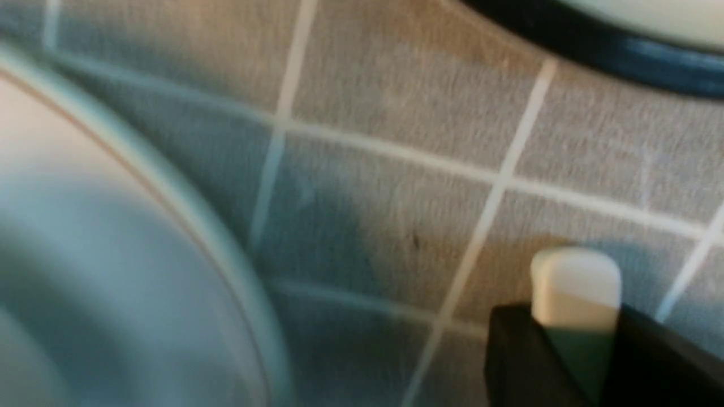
The actual distance between the spot at (x=590, y=129) and the spot at (x=100, y=161) is close to 0.097 metres.
The spot at (x=384, y=347) has a depth from the camera of 0.125 metres.
Seen from the camera, the spot at (x=85, y=200) lies at a depth of 0.102 metres.
The distance from the camera to the spot at (x=186, y=327) is 0.112 metres.
The camera is separated from the spot at (x=100, y=161) by 0.099 metres.
The spot at (x=590, y=129) appears at a camera distance of 0.104 metres.
Measured from the camera, the spot at (x=628, y=321) is 0.100 metres away.
